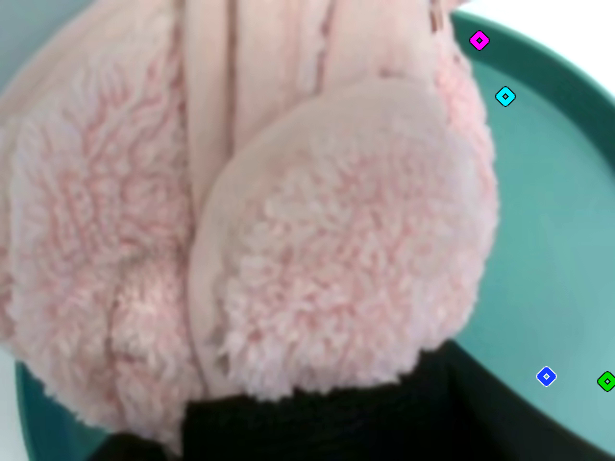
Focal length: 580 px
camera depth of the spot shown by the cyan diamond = 177mm
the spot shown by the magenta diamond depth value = 175mm
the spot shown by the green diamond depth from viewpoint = 163mm
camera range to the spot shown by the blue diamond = 165mm
